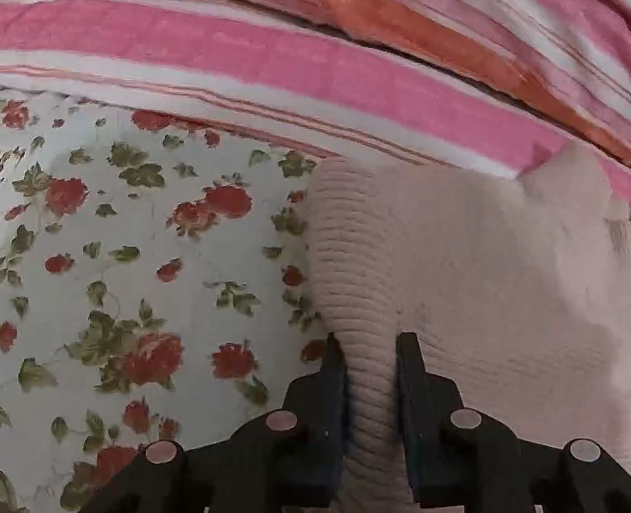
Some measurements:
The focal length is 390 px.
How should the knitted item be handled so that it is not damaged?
Grip it gently and avoid stretching it.
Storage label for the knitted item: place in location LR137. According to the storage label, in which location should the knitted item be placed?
LR137
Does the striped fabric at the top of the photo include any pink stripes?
Yes, it does.
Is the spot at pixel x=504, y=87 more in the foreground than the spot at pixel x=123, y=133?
no
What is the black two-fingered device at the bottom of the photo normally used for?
Gripping and holding objects
